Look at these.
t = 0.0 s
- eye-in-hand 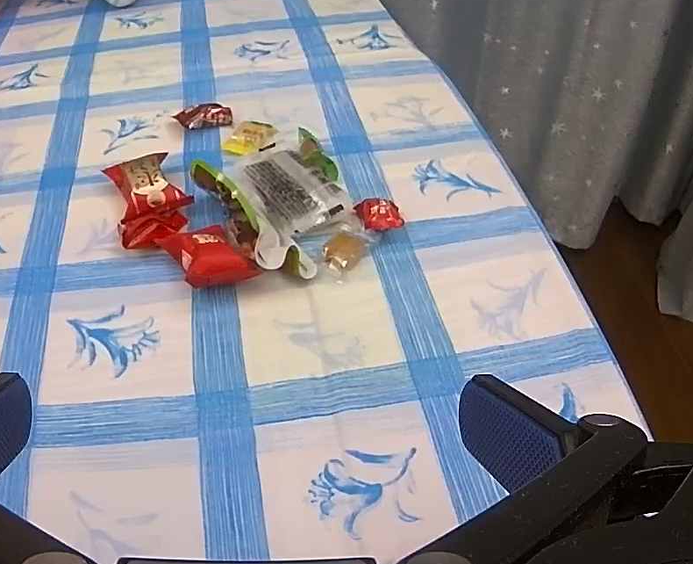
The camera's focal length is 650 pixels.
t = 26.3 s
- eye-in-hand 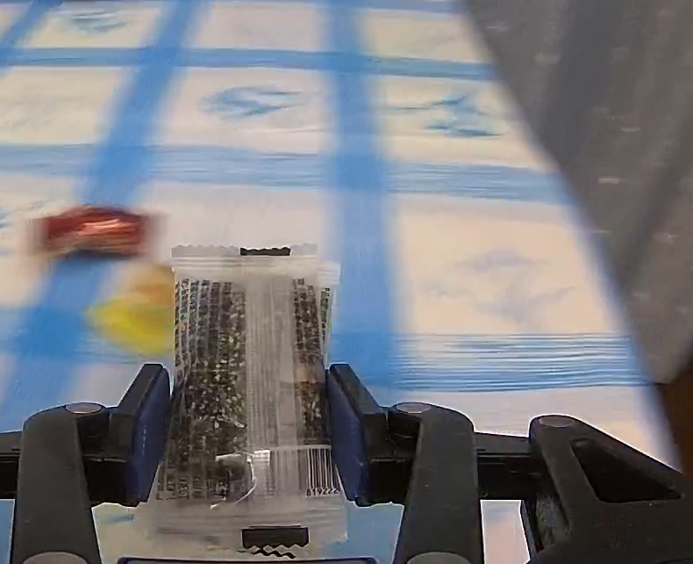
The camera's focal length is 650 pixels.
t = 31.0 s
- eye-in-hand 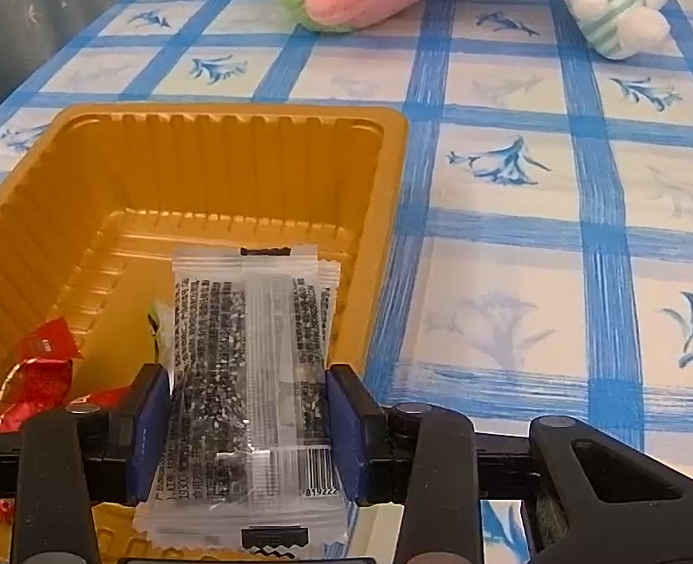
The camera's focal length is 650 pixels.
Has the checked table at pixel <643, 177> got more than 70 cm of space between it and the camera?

No.

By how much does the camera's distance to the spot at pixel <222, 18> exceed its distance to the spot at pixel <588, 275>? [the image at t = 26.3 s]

Approximately 15.0 cm.

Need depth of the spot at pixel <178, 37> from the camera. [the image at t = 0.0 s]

I'd estimate 63.5 cm.

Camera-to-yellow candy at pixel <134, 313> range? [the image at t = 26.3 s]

Roughly 23.6 cm from the viewpoint.

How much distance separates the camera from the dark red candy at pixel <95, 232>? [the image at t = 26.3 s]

Around 25.3 cm.

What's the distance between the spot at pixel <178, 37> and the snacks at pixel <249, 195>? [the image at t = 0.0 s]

Around 29.4 cm.

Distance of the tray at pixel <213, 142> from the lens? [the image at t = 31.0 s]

The tray at pixel <213, 142> sits about 36.6 cm away.

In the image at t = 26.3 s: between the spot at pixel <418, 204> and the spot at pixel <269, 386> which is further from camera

The spot at pixel <418, 204> is further.

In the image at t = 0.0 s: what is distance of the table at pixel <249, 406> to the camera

Around 34.4 cm.

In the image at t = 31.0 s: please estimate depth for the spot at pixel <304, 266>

16.4 cm or so.

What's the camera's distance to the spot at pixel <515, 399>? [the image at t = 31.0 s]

Approximately 29.3 cm.

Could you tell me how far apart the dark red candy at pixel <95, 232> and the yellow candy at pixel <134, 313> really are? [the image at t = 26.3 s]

Approximately 4.3 cm.

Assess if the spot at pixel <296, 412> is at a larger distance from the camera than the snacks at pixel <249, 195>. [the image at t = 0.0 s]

No.

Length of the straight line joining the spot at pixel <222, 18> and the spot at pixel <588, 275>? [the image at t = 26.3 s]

30.7 cm

